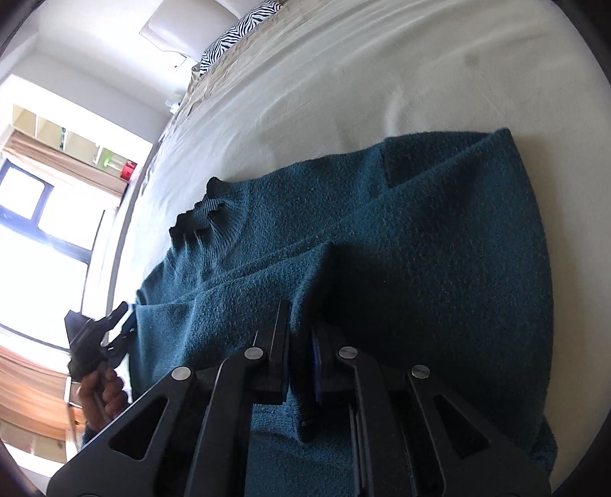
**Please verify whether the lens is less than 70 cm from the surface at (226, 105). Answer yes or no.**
Yes

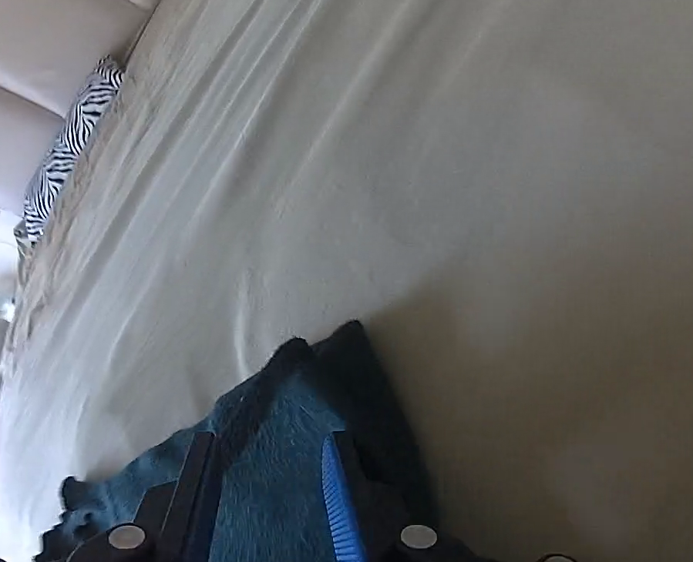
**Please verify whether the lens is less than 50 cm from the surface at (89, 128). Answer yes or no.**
No

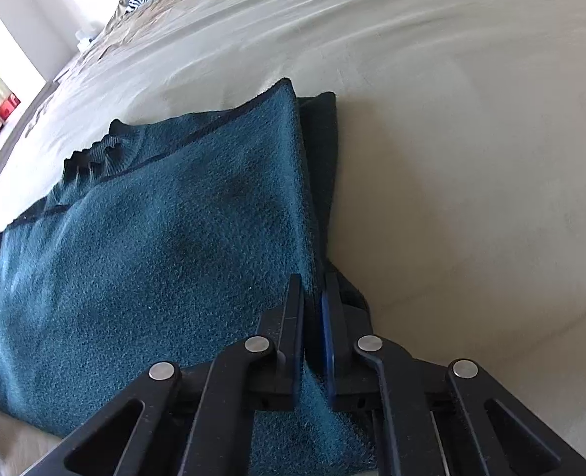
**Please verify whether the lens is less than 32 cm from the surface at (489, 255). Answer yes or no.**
Yes

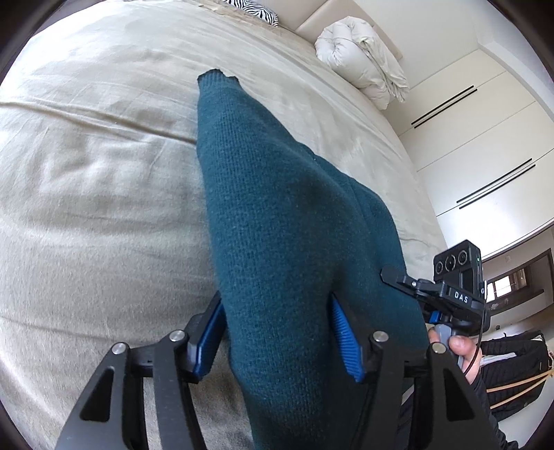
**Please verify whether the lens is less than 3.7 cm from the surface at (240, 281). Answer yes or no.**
No

